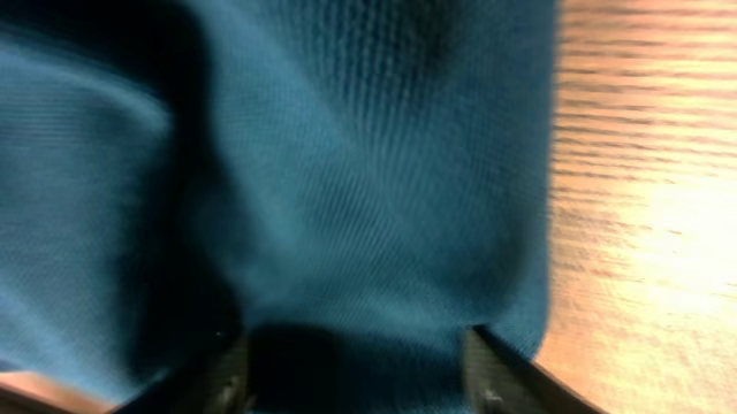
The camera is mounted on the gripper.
Starting from the current fingertip position, how should the arm move in the gripper frame to reach the blue fabric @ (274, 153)? A rough figure will do. Reply in plain English.
Answer: For the jaws to reach the blue fabric, they need to travel 2 cm to the left, 5 cm up and 1 cm forward.
